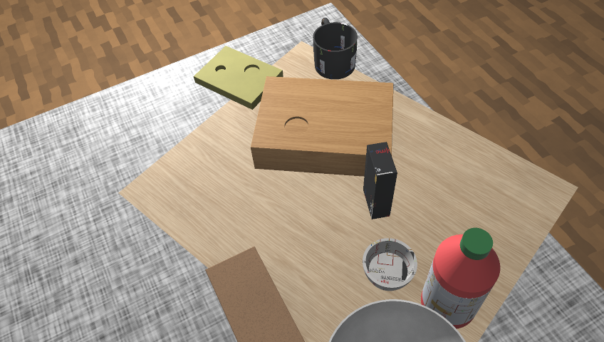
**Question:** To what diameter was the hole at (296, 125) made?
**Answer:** approx. 3.6 cm

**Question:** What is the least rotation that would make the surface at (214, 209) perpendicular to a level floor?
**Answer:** approx. 90 deg

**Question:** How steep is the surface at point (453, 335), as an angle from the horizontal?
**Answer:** approx. 81 deg

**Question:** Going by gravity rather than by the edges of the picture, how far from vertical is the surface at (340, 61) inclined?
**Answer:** approx. 1 deg

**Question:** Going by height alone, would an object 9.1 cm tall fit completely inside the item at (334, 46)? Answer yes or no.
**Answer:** no

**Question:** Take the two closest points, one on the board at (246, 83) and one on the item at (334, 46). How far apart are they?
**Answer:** approx. 5.7 cm

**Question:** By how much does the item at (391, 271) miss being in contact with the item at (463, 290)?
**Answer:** approx. 1.5 cm

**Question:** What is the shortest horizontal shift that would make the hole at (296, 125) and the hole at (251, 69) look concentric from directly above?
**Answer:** approx. 17.8 cm

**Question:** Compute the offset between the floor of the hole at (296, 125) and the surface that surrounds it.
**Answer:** approx. 0.5 cm

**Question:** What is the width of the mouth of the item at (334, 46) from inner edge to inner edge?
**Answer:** approx. 6.8 cm

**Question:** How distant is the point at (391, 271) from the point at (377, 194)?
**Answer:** approx. 10.2 cm

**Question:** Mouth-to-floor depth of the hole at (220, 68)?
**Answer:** approx. 0.9 cm

